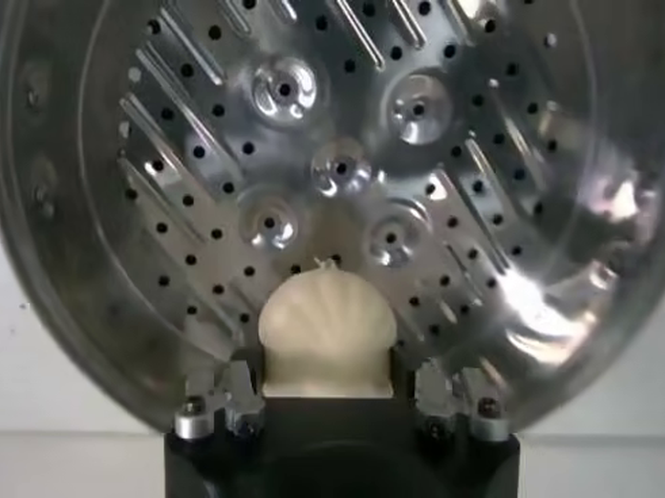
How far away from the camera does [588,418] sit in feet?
1.662

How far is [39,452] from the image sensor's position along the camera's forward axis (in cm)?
43.4

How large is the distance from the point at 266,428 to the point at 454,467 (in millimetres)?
60

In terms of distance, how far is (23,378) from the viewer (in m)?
0.420

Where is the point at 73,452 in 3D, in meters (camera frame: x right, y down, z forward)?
(-0.267, 0.210, 0.437)

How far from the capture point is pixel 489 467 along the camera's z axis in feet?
0.440

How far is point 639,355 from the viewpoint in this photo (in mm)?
482

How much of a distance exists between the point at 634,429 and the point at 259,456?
0.548m

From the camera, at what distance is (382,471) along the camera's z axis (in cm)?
12.8

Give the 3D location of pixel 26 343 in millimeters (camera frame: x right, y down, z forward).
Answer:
(-297, 91, 409)

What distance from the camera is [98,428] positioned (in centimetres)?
44.4

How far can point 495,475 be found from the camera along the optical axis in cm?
13.2

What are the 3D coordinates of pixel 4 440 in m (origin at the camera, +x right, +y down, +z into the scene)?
(-0.339, 0.198, 0.434)

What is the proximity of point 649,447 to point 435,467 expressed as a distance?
1.760ft

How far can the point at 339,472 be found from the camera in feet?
0.415

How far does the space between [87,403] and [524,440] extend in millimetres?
475

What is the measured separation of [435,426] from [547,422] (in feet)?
1.434
